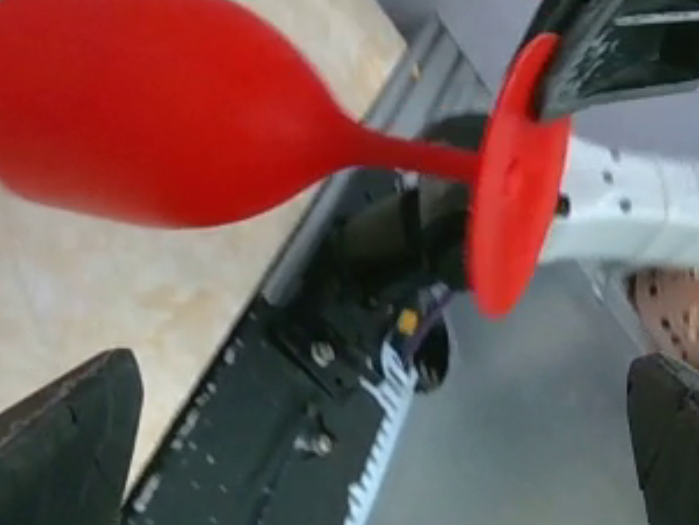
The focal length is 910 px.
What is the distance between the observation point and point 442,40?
808mm

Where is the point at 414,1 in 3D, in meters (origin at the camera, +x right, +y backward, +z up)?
(0.058, -0.808, 0.233)

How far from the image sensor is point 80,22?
24.7 centimetres

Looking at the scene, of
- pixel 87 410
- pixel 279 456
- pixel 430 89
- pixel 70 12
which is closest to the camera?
pixel 87 410

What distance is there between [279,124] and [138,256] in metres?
0.248

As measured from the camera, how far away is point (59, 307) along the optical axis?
0.427m

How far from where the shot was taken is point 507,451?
0.663 metres

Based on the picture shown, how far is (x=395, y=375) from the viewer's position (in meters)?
0.594

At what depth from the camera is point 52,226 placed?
439mm

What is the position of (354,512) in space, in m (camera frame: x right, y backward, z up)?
(0.003, -0.519, -0.142)

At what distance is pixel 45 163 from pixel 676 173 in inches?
15.07

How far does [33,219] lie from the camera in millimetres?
432

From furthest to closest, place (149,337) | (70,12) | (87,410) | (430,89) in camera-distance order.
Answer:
(430,89) → (149,337) → (70,12) → (87,410)

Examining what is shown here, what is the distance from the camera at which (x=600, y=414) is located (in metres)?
0.797

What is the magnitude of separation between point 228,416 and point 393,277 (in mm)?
133

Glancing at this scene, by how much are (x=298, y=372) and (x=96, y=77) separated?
30.7 centimetres

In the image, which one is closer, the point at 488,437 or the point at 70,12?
the point at 70,12

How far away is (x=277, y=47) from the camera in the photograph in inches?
9.87

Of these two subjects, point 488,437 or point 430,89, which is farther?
point 430,89

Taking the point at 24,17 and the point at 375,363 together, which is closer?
the point at 24,17

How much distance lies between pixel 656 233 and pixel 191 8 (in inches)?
13.63

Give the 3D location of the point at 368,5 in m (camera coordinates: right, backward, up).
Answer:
(0.015, -0.736, 0.208)

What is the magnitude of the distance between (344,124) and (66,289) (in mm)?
232
